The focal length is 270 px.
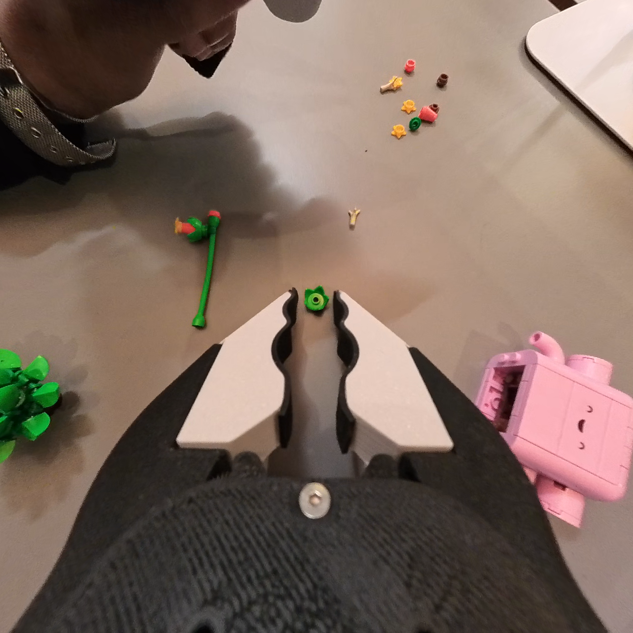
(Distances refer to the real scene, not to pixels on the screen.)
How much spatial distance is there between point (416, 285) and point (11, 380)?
0.663 feet

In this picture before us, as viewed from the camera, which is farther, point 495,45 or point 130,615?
point 495,45

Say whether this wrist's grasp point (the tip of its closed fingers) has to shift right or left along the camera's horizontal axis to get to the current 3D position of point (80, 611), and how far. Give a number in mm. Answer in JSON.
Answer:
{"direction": "left", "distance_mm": 34}

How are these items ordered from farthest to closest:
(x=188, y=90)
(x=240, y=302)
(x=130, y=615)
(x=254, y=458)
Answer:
(x=188, y=90) > (x=240, y=302) > (x=254, y=458) > (x=130, y=615)

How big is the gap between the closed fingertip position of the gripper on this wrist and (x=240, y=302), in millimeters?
45

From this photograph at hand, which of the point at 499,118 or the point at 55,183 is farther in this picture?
the point at 499,118

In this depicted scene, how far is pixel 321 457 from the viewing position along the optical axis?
13.5cm

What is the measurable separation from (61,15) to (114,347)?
148 millimetres

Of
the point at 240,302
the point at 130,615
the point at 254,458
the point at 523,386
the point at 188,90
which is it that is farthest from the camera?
the point at 188,90

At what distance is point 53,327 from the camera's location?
0.487ft

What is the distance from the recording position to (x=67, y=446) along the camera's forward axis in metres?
0.134

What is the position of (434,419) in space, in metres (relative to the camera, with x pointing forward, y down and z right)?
(0.069, 0.027, 0.031)

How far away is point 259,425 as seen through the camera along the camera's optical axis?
6.7 cm

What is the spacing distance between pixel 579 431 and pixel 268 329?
0.433 feet

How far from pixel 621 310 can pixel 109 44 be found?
0.298m

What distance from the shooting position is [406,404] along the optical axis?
0.073 meters

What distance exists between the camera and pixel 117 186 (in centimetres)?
17.2

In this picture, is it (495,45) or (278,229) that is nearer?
(278,229)

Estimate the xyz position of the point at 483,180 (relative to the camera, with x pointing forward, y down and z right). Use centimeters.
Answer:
(18.0, -9.3, 11.3)

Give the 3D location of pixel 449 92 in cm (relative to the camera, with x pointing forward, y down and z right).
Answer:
(19.9, -16.8, 10.0)

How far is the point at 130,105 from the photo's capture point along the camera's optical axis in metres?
0.191

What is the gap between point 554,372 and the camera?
0.373 feet

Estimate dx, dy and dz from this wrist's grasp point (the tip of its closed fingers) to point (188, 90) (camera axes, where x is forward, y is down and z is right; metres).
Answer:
(0.041, -0.150, -0.093)

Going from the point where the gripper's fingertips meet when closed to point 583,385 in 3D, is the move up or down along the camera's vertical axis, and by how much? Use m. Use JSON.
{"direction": "down", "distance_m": 0.044}

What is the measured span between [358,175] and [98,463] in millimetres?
222

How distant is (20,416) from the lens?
4.56 inches

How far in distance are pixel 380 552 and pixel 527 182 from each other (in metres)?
0.231
